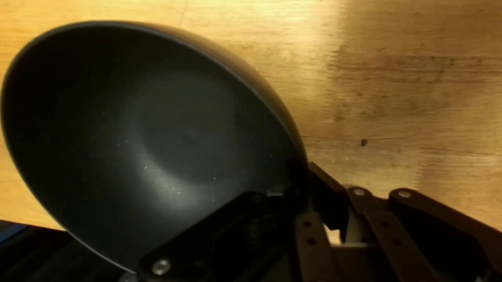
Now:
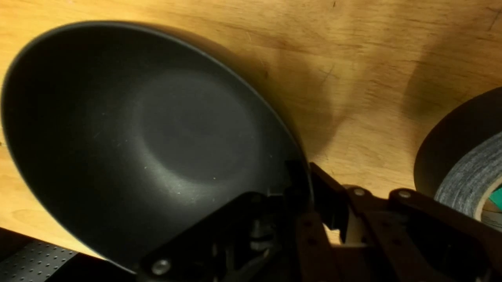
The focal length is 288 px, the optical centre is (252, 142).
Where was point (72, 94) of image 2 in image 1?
moved
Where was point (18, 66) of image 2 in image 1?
moved
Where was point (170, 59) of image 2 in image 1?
moved
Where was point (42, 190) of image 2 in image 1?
moved
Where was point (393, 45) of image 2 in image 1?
out of view
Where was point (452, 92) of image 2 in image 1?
out of view
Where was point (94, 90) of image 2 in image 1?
moved
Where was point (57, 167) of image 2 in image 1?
moved
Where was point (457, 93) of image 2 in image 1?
out of view
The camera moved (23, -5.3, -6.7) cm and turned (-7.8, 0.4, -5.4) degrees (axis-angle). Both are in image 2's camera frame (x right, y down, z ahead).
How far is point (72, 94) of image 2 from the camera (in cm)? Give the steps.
Same point in image 1: it moved, so can't triangulate
Depth by eye ~ 16.4 cm
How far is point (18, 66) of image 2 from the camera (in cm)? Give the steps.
Same point in image 1: it moved, so can't triangulate
Depth by eye ~ 12.8 cm
